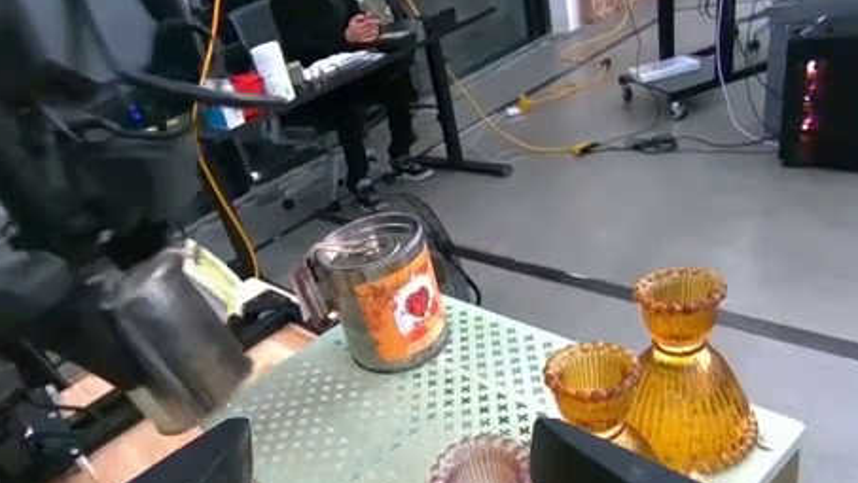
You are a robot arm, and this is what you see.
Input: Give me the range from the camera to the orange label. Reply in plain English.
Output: The camera's distance to the orange label comes out to 41.0 centimeters.
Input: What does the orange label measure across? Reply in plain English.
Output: A grasp on the orange label requires a jaw opening of about 5.7 centimeters.
